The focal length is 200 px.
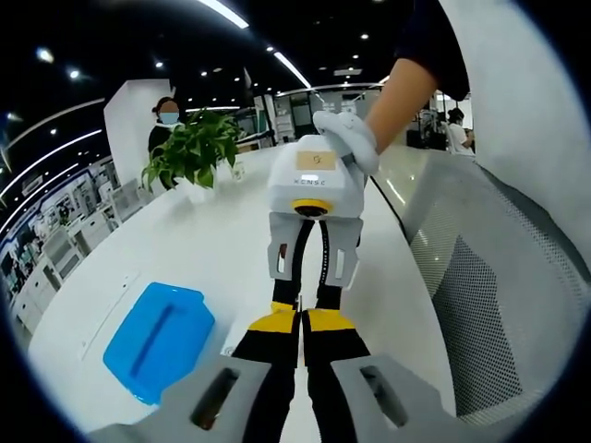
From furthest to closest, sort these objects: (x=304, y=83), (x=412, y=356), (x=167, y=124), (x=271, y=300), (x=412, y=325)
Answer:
(x=304, y=83) → (x=167, y=124) → (x=271, y=300) → (x=412, y=325) → (x=412, y=356)

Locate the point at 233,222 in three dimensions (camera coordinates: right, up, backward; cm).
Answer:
(-16.9, -0.3, -47.6)

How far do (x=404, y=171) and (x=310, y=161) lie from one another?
3568mm

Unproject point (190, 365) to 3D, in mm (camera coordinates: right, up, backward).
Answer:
(-128, -170, -155)

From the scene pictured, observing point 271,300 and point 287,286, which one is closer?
point 287,286

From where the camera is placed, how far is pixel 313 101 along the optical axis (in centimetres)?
503.3

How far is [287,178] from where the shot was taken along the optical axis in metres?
0.117

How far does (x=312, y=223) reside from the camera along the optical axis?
0.184 m

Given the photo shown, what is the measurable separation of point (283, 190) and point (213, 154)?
1.865ft

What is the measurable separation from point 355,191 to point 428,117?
18.923ft

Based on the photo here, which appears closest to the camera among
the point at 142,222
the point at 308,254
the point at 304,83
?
the point at 308,254

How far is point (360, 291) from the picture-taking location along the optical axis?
0.238 m

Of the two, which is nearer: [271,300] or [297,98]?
[271,300]

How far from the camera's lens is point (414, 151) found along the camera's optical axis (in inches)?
163.07

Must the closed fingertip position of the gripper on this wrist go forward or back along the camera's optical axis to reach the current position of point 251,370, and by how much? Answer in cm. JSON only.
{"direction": "back", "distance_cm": 6.7}

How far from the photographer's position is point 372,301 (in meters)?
0.219

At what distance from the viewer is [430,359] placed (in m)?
0.129

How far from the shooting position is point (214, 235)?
17.04 inches

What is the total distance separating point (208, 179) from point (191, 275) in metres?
0.364

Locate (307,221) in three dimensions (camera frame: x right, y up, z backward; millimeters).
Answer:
(7, 1, -179)

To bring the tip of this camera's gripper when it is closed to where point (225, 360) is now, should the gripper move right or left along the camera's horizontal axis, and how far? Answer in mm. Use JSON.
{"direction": "left", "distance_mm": 30}

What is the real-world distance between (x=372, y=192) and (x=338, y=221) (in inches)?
14.64

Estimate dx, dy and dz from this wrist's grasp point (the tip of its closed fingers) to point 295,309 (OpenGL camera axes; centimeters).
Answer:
(-0.8, -2.3, -5.2)

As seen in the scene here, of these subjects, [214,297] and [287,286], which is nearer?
[287,286]

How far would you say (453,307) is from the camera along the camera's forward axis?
0.186 meters

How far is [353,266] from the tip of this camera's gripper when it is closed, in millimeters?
68

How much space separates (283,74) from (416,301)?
5.567m
